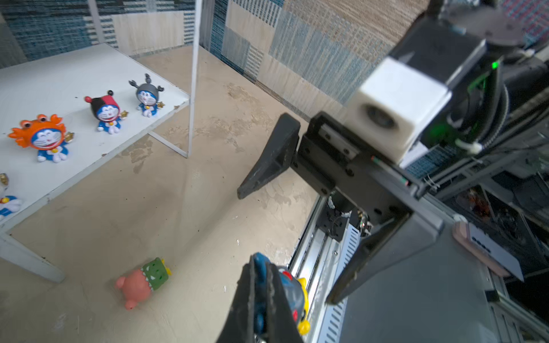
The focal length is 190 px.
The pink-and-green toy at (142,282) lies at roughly 11.1in from the camera.
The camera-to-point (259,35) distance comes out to 28.7in.
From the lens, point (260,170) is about 6.4in away.
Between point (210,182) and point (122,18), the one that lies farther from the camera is point (122,18).
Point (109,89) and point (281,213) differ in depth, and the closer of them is point (109,89).
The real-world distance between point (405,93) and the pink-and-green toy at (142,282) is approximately 14.4in.
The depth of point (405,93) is 3.3in.
